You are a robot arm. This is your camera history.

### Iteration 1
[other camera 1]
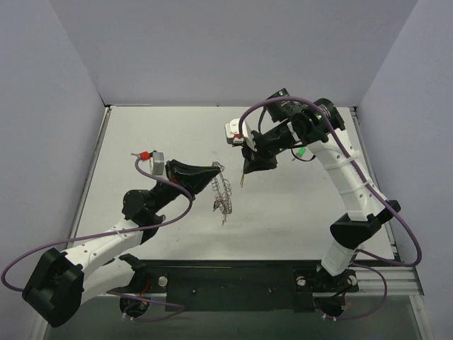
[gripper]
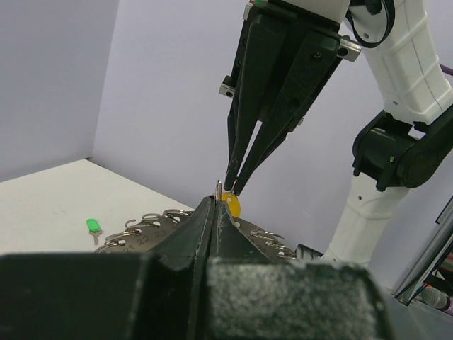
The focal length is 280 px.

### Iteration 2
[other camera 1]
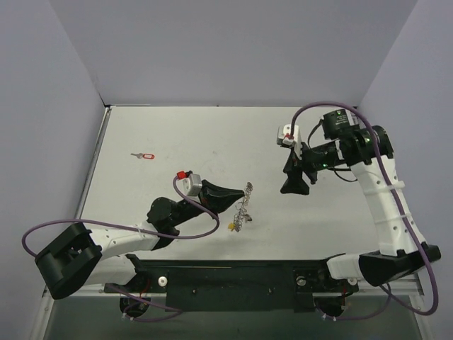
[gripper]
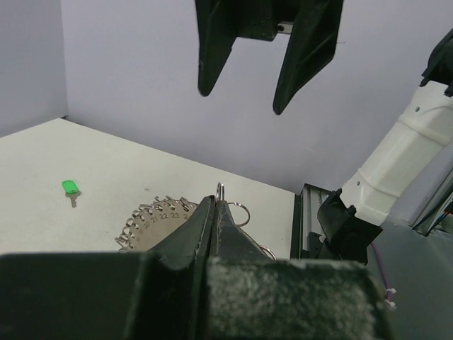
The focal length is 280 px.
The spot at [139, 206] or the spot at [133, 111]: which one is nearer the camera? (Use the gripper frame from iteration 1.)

The spot at [139, 206]

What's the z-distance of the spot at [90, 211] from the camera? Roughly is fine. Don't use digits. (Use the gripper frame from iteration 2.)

Fifty centimetres

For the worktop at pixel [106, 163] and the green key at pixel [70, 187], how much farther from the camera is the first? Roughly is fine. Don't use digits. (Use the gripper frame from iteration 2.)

Eleven centimetres

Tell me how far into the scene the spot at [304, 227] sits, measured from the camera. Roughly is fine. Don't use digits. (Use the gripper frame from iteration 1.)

Eighty-one centimetres

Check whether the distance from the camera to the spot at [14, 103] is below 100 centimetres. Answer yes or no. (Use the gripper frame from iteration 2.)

Yes

